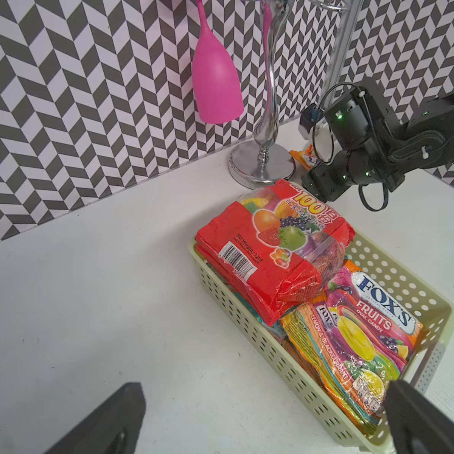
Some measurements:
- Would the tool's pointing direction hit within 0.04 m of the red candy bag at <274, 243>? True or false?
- false
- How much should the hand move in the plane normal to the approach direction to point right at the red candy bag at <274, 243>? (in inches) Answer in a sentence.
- Move the gripper 1.2 in to the right and 2.2 in down.
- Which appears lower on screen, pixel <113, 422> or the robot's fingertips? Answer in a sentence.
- In the camera image, pixel <113, 422> appears lower than the robot's fingertips.
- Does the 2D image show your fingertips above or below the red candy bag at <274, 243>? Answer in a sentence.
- The fingertips appear below the red candy bag at <274, 243> in the 2D image.
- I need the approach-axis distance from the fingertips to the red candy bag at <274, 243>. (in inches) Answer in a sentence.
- Measured along the approach axis, the fingertips are short of the red candy bag at <274, 243> by 8.4 in.
